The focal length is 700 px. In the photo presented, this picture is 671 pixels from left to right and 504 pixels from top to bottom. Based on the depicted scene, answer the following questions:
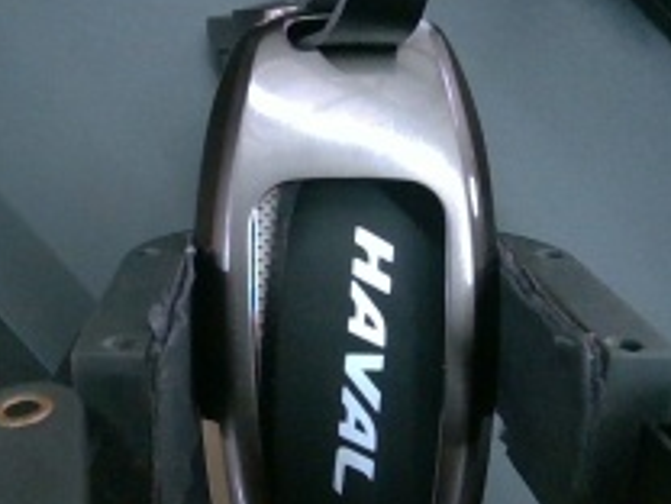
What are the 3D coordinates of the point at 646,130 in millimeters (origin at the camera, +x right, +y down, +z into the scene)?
(68, -26, 158)

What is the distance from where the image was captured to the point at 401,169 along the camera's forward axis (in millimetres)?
89

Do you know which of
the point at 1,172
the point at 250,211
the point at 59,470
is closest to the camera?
the point at 59,470

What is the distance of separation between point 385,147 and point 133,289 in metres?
0.036

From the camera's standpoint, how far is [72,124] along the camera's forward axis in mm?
143

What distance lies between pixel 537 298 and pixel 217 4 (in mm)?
99

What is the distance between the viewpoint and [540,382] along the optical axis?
0.269ft

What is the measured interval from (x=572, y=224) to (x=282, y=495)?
9.6cm

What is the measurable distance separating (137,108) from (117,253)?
0.031 metres

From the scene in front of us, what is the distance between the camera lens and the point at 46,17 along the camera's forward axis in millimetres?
143

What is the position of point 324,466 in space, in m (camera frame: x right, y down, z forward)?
(-0.002, 0.027, 0.089)

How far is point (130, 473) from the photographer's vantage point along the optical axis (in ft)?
0.237

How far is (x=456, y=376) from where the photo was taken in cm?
9.0

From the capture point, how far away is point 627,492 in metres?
0.075

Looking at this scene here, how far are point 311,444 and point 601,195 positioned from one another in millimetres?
98

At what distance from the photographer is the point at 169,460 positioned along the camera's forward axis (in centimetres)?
7.7

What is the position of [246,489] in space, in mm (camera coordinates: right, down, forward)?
(-11, 30, 89)

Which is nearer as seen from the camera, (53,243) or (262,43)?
(262,43)

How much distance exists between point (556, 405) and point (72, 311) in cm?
10.2

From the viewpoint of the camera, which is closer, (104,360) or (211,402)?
(104,360)

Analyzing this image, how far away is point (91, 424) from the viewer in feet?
0.232

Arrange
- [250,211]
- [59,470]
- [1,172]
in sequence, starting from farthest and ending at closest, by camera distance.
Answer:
1. [1,172]
2. [250,211]
3. [59,470]

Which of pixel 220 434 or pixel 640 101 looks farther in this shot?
pixel 640 101
